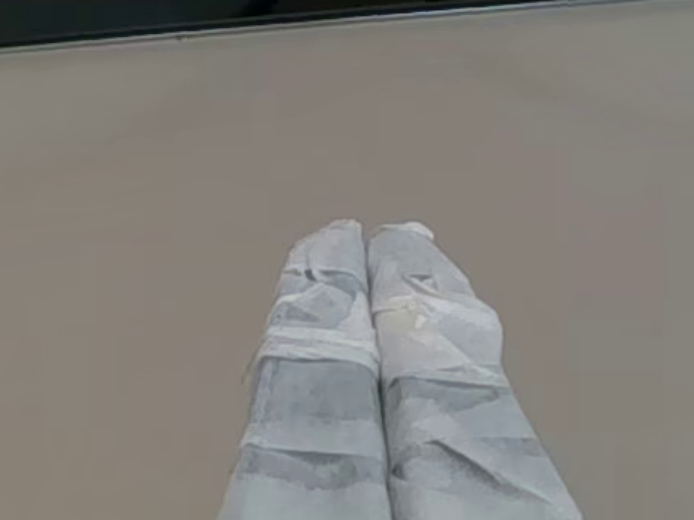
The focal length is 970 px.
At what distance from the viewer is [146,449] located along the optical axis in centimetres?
23.4

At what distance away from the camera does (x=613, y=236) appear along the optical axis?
0.280m

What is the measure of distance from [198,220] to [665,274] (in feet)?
0.437

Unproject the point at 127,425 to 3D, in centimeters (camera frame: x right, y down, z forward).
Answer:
(-5.6, 4.2, 23.9)

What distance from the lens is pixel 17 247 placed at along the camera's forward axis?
28.3 cm

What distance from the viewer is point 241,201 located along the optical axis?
293mm

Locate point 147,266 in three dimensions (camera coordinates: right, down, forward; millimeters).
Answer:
(-58, 2, 276)

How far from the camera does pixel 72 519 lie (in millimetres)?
221

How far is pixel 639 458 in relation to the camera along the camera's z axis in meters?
0.231

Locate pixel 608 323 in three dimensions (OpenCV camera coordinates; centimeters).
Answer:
(6.8, 1.7, 25.9)

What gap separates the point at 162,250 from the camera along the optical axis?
0.921ft

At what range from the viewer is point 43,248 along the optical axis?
282 mm

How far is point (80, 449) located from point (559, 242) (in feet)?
0.470

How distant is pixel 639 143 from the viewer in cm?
30.6
